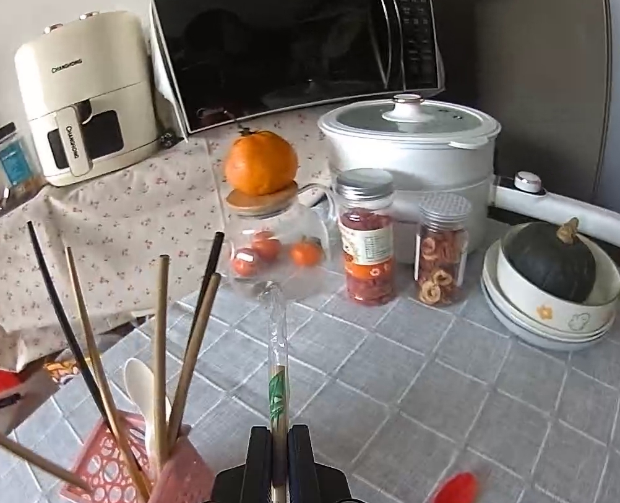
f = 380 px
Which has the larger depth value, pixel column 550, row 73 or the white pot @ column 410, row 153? pixel column 550, row 73
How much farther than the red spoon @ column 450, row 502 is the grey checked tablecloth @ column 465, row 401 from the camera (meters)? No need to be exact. 0.08 metres
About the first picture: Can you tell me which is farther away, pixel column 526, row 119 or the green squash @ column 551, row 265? pixel column 526, row 119
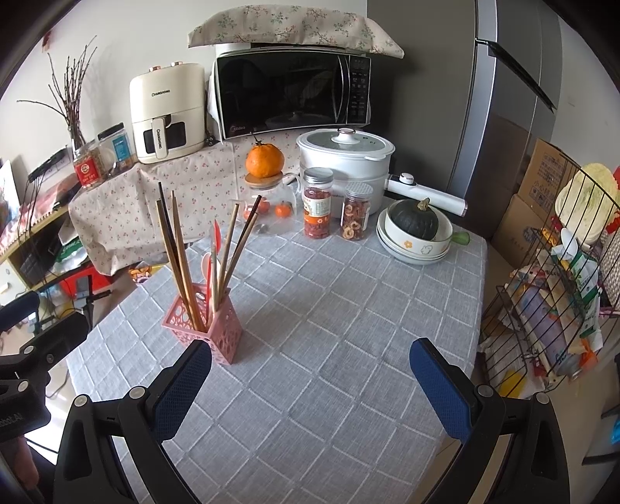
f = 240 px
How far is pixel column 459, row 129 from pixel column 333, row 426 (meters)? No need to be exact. 0.79 metres
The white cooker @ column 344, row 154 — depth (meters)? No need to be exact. 0.44 metres
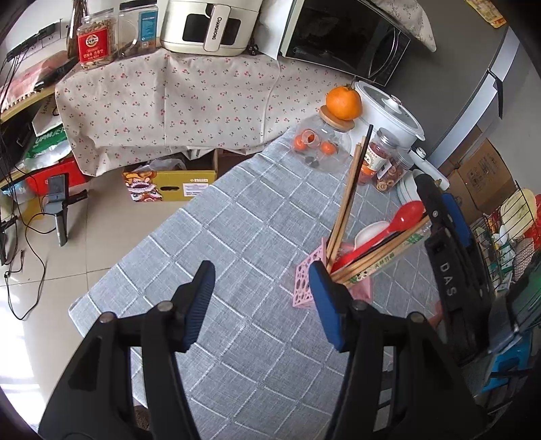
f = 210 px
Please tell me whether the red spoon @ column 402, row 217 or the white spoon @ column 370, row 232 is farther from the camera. the white spoon
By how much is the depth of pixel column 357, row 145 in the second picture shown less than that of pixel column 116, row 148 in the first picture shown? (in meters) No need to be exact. 0.09 metres
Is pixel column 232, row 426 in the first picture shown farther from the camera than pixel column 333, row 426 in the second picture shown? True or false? true
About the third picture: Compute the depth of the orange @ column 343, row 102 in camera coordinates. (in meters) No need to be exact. 0.34 metres
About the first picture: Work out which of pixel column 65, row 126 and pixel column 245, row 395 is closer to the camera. pixel column 245, row 395
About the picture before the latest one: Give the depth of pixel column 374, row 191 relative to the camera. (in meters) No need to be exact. 0.52 metres
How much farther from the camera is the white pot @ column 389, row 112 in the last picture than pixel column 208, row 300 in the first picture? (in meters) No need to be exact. 0.23 metres
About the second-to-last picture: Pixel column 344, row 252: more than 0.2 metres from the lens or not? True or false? true
